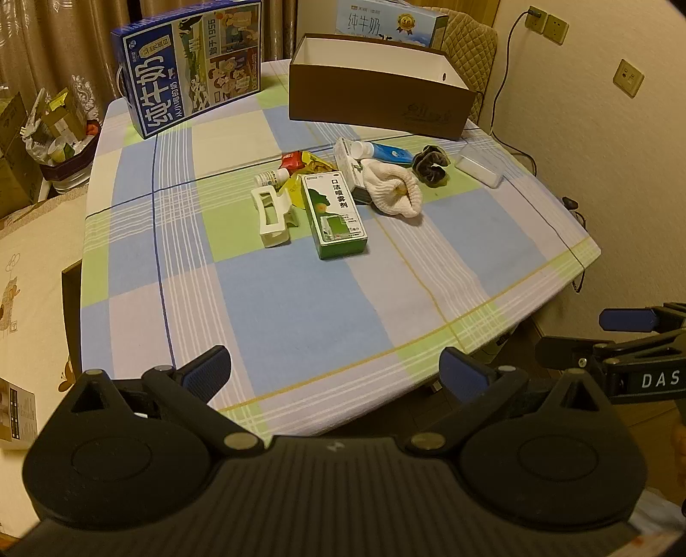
The distance separating the spot at (320, 430) and the green-and-white carton near (335, 212) is roughly 245 mm.
The estimated depth of the open brown box near (377, 101) from the camera is 519 mm.
The white folded cloth near (392, 189) appears at a camera distance of 397 mm.
The estimated distance from the spot at (347, 54) to the white folded cloth near (392, 189) is 485 mm.
distance from the flat white box near (348, 165) to the open brown box near (377, 101) is roughly 186 mm
The green-and-white carton near (335, 212) lies at roughly 381 mm from the camera.
